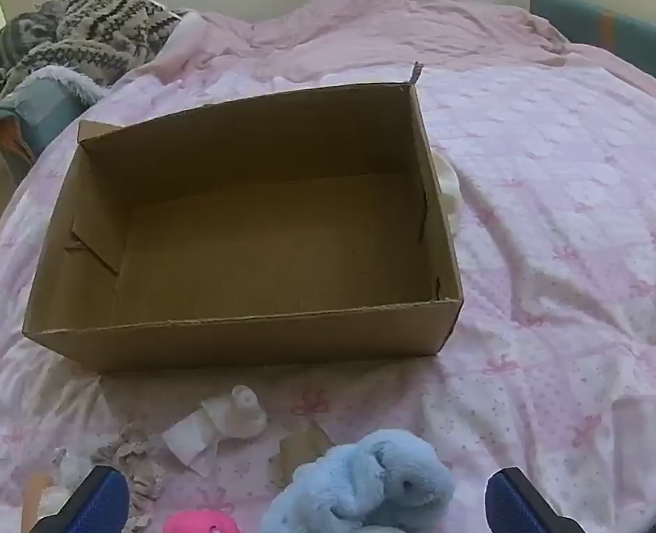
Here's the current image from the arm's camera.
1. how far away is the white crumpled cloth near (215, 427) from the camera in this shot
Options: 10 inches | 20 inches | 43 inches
10 inches
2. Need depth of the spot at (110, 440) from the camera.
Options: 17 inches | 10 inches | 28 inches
10 inches
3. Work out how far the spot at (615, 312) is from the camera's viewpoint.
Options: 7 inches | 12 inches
12 inches
